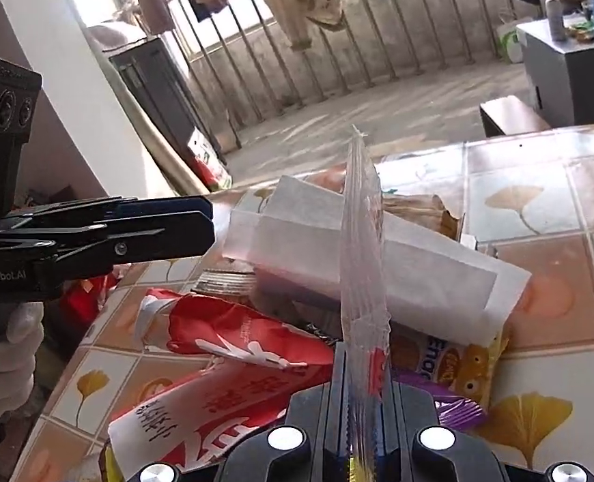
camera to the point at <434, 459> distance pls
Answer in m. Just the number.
0.07

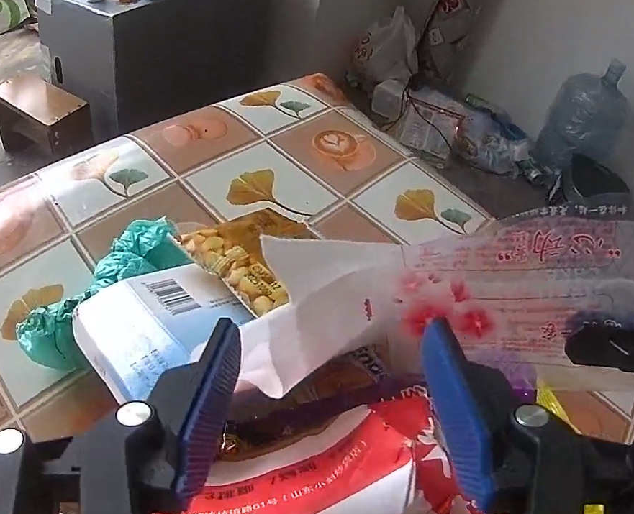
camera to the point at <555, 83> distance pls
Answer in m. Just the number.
1.35

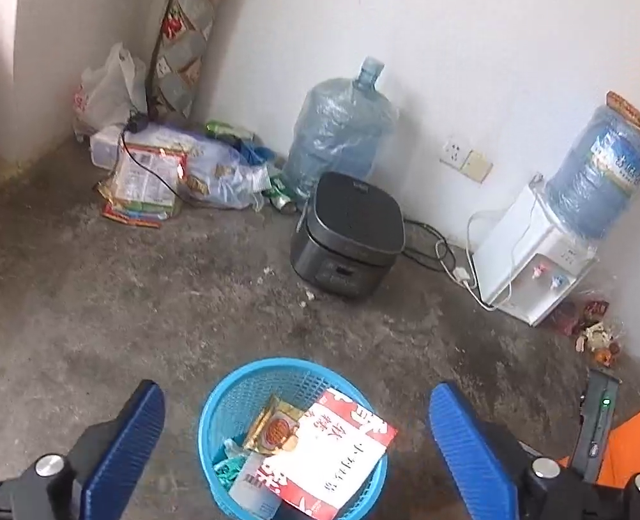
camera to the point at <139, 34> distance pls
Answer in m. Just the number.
1.08

